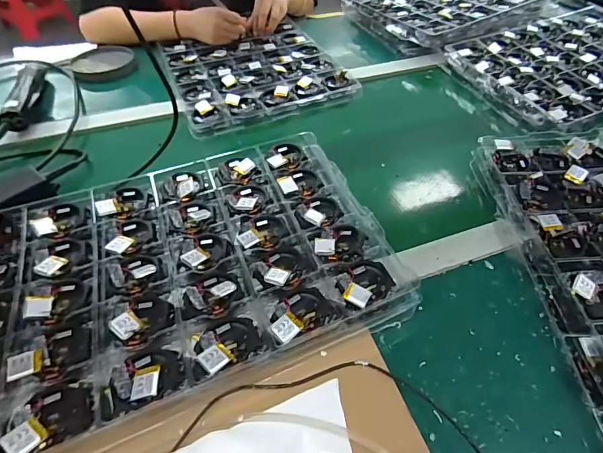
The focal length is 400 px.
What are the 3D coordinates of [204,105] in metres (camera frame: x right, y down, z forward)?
(-0.158, -0.205, 0.678)

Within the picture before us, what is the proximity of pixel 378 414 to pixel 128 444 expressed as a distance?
20.0cm

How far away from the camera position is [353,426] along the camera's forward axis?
1.110 ft

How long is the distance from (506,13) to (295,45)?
0.465 metres

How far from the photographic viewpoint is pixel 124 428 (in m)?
0.339

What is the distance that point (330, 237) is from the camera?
17.06 inches

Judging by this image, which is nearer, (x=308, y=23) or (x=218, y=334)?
(x=218, y=334)

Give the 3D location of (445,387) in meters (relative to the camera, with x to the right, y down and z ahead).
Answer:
(0.132, 0.145, 0.355)

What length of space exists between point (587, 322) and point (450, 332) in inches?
4.84

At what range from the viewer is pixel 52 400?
356 mm

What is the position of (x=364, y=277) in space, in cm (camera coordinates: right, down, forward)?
(6.5, 5.0, 39.7)

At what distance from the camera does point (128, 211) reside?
1.647 feet

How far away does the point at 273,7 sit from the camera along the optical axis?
2.789ft

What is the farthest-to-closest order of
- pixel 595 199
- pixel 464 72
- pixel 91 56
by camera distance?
1. pixel 91 56
2. pixel 464 72
3. pixel 595 199

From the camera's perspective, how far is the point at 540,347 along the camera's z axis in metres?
0.366

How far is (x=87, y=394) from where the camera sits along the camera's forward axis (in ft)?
1.151

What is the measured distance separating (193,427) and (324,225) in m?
0.227

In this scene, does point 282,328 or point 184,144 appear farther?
point 184,144

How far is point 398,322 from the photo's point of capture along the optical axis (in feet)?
1.302

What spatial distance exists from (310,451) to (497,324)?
0.216m

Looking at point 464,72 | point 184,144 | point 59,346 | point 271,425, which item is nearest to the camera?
point 271,425

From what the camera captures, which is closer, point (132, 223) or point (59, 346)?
point (59, 346)

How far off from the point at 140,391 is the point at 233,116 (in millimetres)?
451
